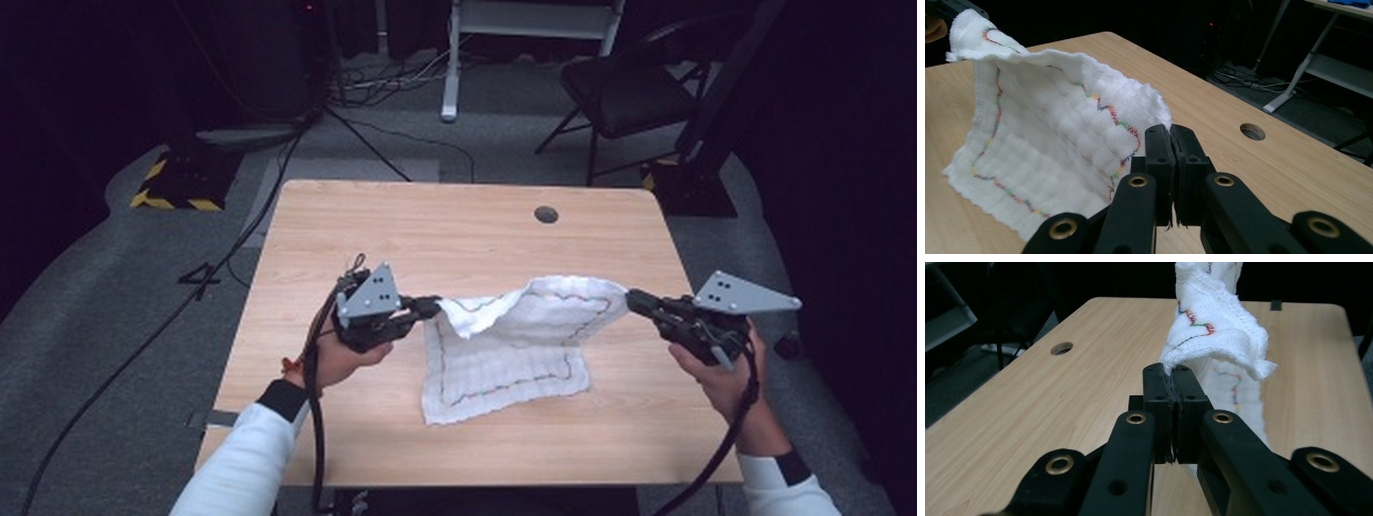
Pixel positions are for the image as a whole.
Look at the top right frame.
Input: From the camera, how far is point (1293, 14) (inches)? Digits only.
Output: 68.0
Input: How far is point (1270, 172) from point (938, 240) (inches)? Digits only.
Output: 17.5
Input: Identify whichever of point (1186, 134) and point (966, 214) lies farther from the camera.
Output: point (966, 214)
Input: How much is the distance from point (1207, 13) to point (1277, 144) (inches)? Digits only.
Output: 51.6
